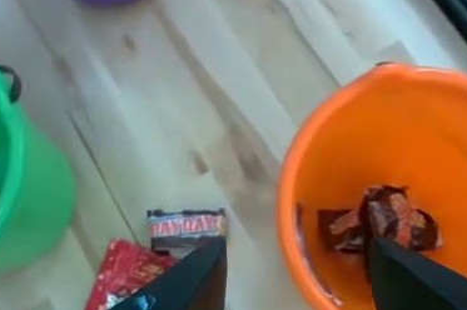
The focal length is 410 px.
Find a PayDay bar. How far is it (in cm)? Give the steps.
Location: (184, 228)
Edges: (149, 230), (225, 230)
Size in the image = 225 - 149 = 76 px
True size ≈ 6.4 cm
Depth = focal length × true size / size in the image = 410 × 6.4 / 76 = 34.5 cm
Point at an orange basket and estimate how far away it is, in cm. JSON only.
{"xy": [436, 193], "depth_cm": 32.6}
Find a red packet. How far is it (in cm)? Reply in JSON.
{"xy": [121, 274], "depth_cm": 34.7}
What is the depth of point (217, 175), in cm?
36.8
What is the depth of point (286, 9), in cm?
40.0
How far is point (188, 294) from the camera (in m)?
0.073
